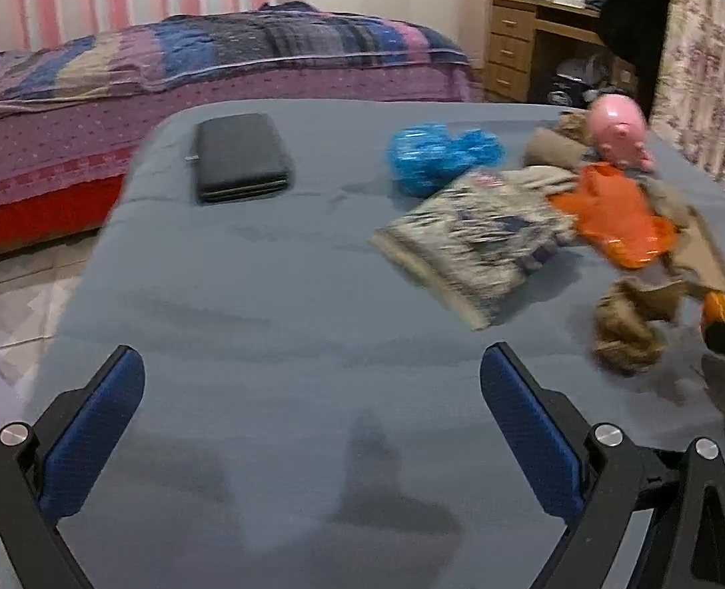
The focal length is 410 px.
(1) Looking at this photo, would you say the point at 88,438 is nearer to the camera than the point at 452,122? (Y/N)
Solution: Y
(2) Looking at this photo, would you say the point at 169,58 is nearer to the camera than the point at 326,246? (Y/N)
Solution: N
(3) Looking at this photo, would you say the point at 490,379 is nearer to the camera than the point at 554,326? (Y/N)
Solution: Y
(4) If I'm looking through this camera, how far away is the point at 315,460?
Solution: It's roughly 6.2 inches from the lens.
